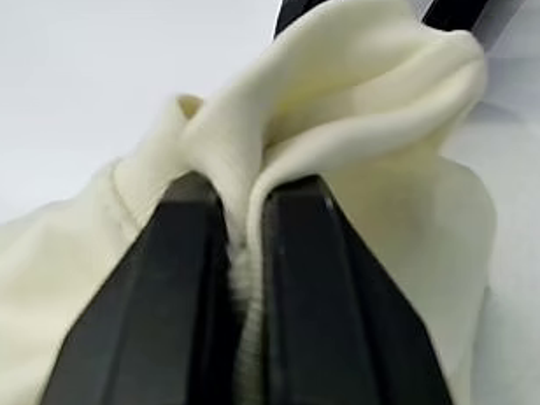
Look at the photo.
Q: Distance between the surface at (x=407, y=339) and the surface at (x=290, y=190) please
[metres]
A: 0.026 m.
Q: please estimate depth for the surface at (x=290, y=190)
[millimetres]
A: 76 mm.
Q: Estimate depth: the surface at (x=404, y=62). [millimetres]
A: 107 mm.
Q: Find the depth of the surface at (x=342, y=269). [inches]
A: 2.6 in.
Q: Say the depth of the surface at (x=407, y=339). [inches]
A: 2.5 in.
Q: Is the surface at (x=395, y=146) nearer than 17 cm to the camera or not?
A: Yep.
